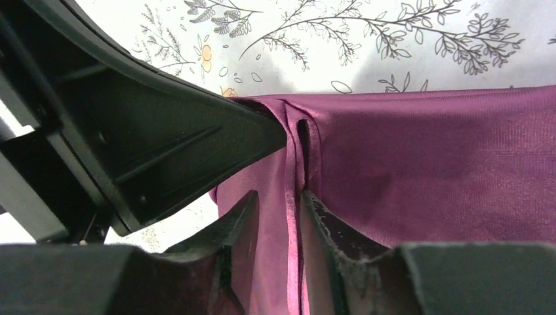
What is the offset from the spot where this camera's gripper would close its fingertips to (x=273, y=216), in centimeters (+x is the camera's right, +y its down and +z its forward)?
(-0.4, 1.4, 1.4)

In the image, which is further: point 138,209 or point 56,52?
point 138,209

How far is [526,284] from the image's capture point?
0.030m

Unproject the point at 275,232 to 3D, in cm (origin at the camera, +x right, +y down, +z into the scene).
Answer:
(-0.3, 4.2, 16.4)

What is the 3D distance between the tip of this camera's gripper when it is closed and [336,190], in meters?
0.031

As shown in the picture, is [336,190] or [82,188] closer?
[82,188]

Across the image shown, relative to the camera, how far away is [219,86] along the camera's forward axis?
188 mm

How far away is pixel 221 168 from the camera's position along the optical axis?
13.3cm

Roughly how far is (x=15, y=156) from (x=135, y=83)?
4.4cm

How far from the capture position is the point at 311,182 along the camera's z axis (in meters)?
0.139

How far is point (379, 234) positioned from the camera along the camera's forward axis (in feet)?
0.400

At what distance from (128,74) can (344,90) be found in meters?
0.088

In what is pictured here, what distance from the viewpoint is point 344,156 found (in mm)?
127

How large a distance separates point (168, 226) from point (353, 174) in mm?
231

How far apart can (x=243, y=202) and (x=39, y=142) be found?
0.249 feet

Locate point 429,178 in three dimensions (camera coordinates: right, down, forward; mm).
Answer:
(55, 6, 104)

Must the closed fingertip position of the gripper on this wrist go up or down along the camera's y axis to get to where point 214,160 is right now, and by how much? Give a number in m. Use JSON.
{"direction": "up", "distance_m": 0.018}

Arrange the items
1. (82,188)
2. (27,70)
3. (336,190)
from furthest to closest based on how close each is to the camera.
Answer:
1. (336,190)
2. (82,188)
3. (27,70)

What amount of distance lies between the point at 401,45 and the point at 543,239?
0.261 feet

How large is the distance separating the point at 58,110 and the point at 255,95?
97 mm

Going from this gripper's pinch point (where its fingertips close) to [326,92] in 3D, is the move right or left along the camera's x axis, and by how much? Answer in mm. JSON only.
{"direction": "right", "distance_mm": 22}

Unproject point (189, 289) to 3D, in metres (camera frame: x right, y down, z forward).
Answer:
(-0.016, 0.022, 0.049)

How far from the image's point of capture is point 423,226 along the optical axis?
109mm

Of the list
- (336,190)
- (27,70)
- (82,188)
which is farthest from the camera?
(336,190)

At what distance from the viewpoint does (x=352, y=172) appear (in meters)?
0.126

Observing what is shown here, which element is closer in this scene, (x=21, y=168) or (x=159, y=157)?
(x=21, y=168)

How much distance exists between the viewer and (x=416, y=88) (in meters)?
0.108
